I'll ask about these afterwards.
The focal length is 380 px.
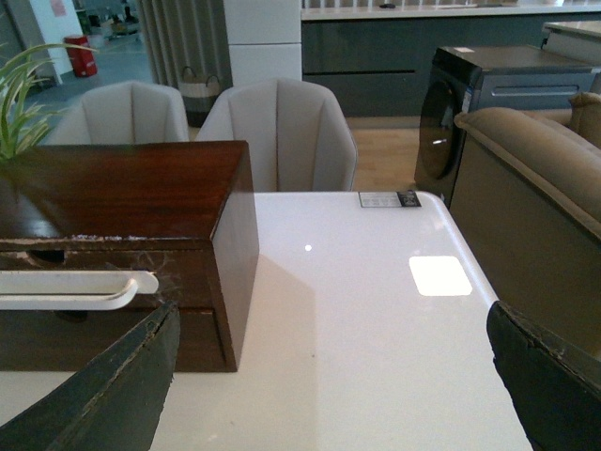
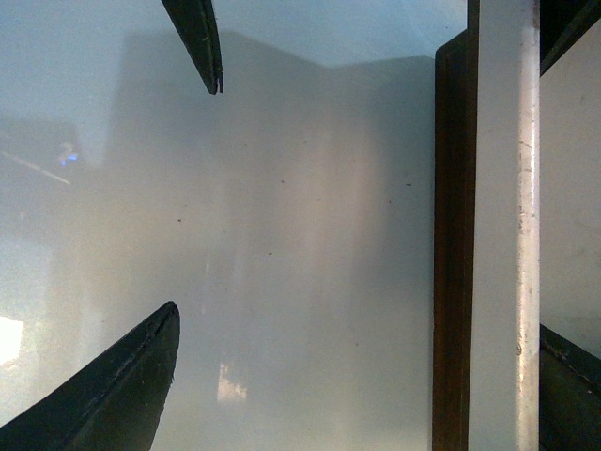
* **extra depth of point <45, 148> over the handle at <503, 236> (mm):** 112
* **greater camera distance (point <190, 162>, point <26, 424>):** point <190, 162>
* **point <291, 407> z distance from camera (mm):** 227
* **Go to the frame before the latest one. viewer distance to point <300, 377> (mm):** 479
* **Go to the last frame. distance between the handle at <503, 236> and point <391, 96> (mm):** 242
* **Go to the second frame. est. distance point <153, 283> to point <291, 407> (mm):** 111
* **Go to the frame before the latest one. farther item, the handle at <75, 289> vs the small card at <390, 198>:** small card
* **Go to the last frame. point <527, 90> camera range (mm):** 81
